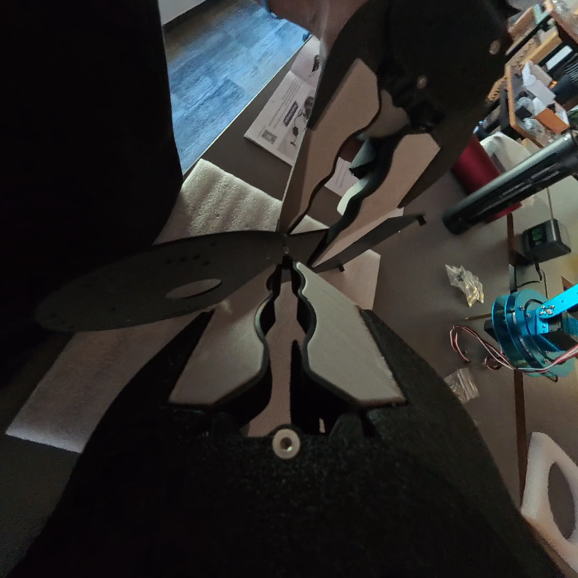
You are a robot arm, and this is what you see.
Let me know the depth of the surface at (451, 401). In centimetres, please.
6.4 cm.
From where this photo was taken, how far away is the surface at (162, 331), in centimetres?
22.8 cm.
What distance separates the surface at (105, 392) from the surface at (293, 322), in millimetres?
182 mm.
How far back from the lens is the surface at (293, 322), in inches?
11.0 in.
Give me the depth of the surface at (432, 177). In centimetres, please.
14.7 cm.
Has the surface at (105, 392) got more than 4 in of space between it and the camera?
Yep.
